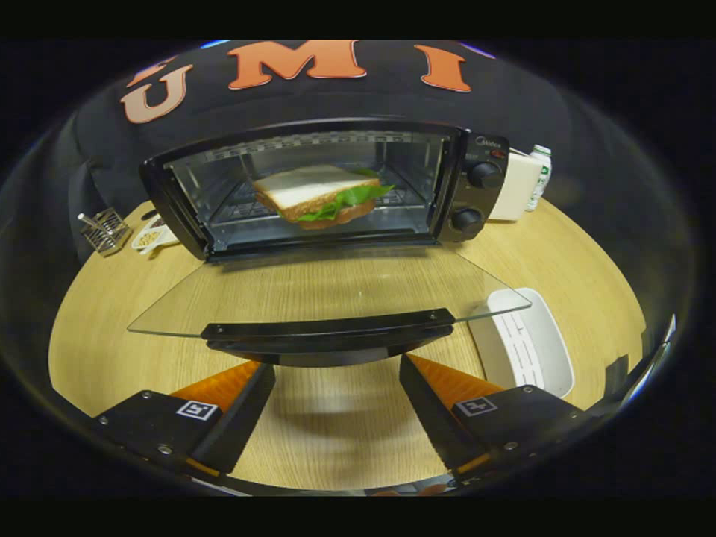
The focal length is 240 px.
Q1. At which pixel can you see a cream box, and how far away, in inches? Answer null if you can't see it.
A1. (514, 186), 12 in

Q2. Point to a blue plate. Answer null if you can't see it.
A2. null

